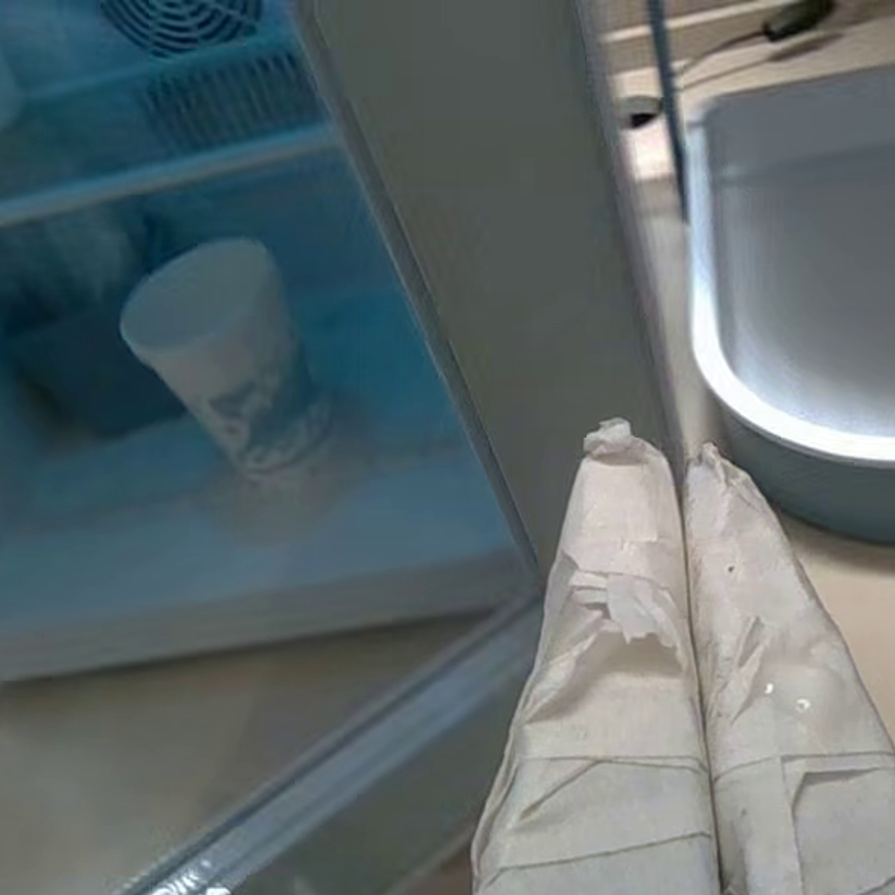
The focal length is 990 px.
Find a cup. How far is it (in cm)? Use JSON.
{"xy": [204, 316], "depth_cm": 43.6}
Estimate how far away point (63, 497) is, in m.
0.52
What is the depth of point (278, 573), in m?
0.45
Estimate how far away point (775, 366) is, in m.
0.53
